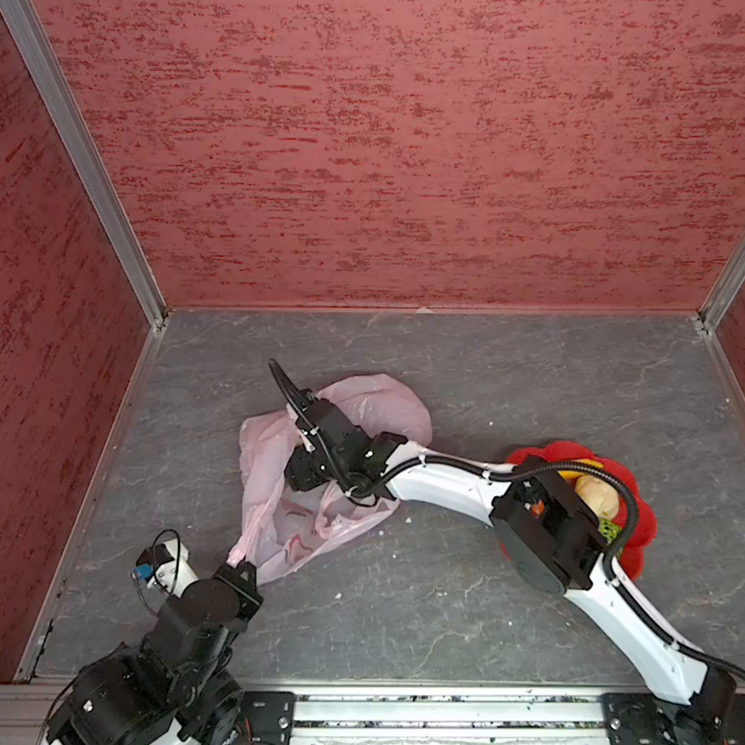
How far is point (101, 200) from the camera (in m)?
1.031
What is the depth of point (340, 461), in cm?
77.9
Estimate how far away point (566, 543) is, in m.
0.617
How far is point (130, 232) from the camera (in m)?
1.112
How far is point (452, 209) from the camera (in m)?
1.060
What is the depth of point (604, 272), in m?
1.194
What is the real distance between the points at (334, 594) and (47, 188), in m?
0.766
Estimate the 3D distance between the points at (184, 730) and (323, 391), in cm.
48.8
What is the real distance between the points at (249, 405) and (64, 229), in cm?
42.1
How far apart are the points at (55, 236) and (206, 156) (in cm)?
27.2
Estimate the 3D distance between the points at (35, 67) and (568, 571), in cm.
100.2
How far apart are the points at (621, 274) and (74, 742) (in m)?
1.127
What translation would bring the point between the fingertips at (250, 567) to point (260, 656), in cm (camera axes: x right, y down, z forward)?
0.3, 13.8, 3.8
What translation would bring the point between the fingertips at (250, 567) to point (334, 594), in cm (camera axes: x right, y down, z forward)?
10.1, 7.1, 8.8
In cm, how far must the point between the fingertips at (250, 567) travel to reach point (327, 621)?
15.3
